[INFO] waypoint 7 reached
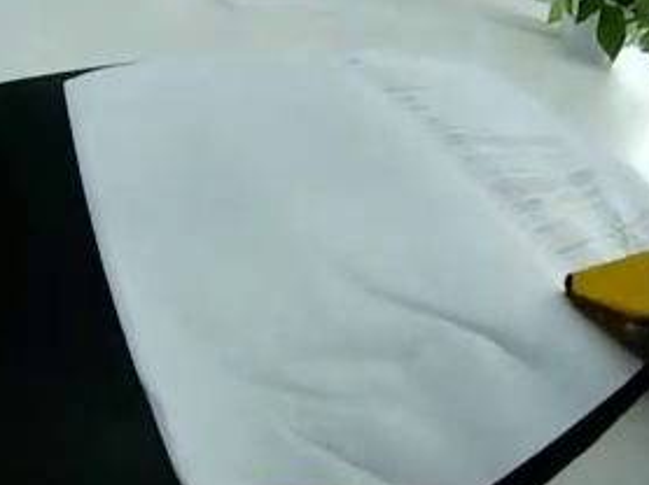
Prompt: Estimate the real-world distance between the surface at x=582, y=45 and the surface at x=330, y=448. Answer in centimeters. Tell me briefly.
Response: Close to 91.7cm.

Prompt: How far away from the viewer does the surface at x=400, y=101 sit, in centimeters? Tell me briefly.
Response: The surface at x=400, y=101 sits about 31.7cm away.

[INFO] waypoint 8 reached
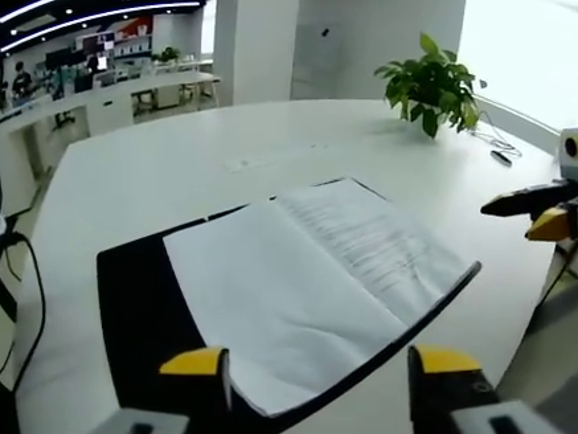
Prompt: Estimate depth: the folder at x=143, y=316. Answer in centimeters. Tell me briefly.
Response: I'd estimate 27.1cm.

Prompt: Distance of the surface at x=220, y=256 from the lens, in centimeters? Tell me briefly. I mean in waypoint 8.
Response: Depth: 35.8cm.

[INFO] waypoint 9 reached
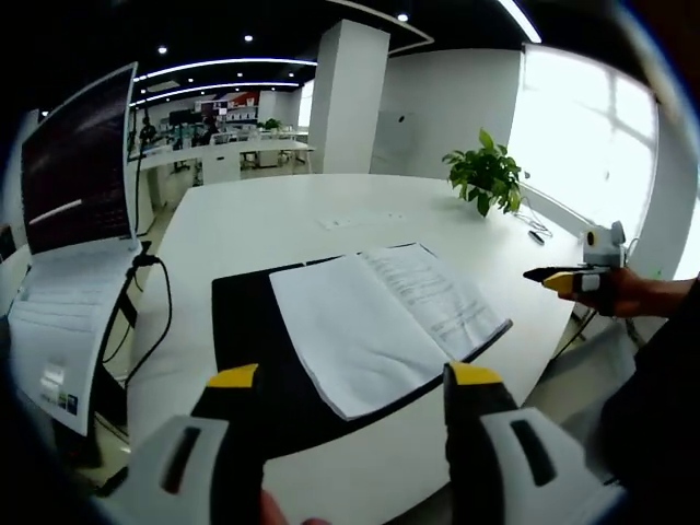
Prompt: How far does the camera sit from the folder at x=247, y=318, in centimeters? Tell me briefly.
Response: Estimated at 31.9cm.

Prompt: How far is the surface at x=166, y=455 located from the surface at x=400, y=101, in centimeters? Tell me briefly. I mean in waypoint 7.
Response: 26.5cm or so.

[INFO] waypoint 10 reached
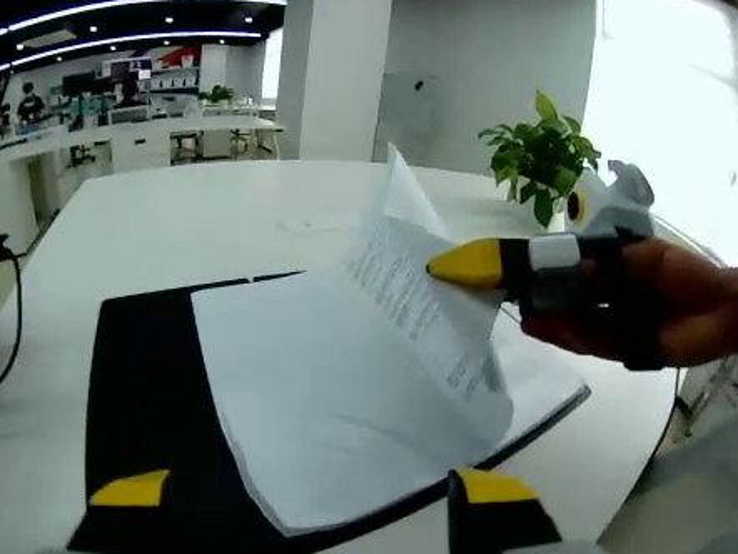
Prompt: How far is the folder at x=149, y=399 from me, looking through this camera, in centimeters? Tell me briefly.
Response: Around 23.1cm.

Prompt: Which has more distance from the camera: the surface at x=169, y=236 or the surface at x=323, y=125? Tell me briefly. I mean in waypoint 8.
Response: I think the surface at x=323, y=125.

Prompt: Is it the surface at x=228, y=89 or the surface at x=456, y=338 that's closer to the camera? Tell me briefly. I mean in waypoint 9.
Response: The surface at x=456, y=338 is closest.

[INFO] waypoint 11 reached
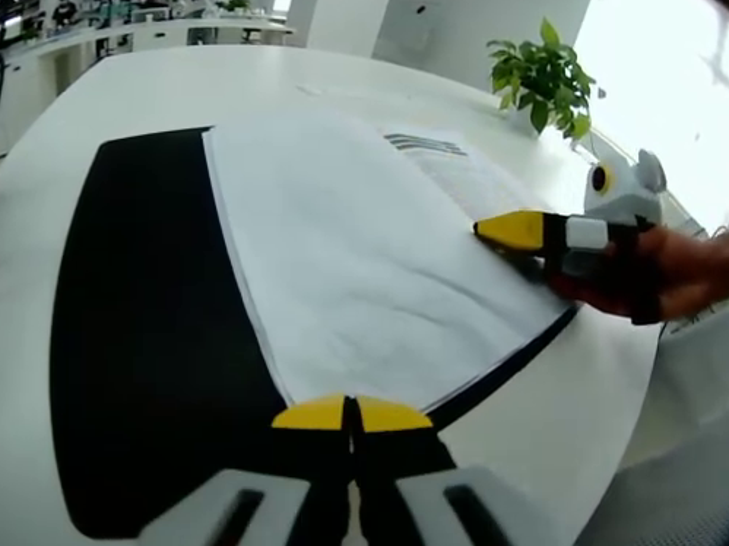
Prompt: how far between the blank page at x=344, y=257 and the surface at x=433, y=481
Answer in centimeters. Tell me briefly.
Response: Roughly 14.1cm.

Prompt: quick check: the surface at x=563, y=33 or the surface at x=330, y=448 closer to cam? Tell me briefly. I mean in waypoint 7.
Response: That's the surface at x=330, y=448.

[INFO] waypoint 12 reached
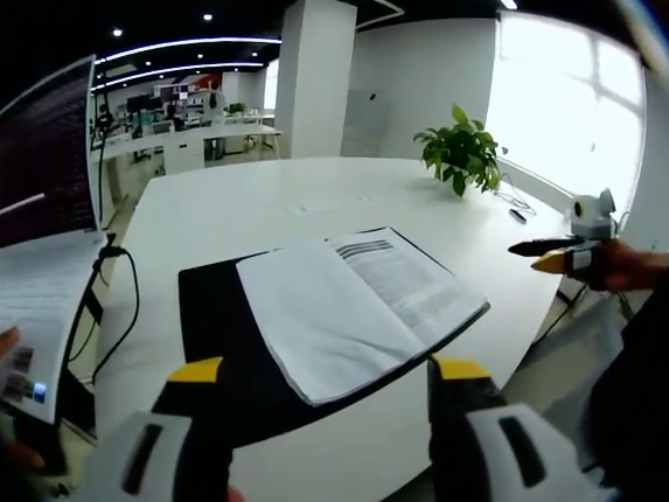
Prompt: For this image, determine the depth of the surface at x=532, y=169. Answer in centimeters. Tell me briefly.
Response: 174.3cm.

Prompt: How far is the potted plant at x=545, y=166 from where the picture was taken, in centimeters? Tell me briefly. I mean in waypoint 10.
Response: Approximately 84.4cm.

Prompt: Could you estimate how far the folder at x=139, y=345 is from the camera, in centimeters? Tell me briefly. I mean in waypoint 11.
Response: The folder at x=139, y=345 sits about 11.1cm away.

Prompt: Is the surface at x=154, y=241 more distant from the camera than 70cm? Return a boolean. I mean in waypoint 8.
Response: False

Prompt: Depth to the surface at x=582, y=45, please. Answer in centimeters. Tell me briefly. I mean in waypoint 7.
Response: It's roughly 78.1cm from the lens.

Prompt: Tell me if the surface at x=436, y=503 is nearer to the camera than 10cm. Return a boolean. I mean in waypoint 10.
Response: False

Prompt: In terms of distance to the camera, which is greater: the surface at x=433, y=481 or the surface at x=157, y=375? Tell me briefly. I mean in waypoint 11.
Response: The surface at x=157, y=375 is deeper.

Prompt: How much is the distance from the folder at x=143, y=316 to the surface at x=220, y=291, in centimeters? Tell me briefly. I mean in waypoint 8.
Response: It comes to 9.8cm.

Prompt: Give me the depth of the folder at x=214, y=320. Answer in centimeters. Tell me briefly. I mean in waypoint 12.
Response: About 31.5cm from the camera.

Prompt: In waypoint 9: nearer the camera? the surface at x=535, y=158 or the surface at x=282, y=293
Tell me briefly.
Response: The surface at x=282, y=293 is the nearer one.

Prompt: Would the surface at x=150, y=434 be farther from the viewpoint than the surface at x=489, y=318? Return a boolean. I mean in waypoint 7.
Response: False

